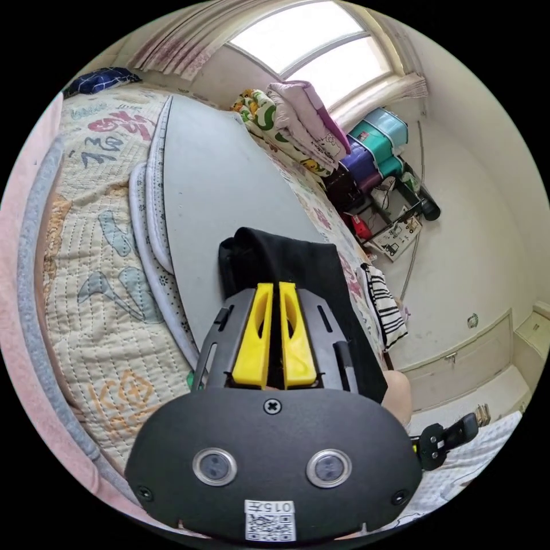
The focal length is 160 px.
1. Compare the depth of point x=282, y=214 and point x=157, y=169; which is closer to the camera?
point x=157, y=169
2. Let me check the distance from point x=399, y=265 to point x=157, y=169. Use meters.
approx. 2.836 m
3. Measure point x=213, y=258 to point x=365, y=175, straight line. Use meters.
approx. 2.480 m
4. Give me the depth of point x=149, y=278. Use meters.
approx. 0.151 m
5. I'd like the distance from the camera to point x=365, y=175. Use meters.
approx. 1.741 m
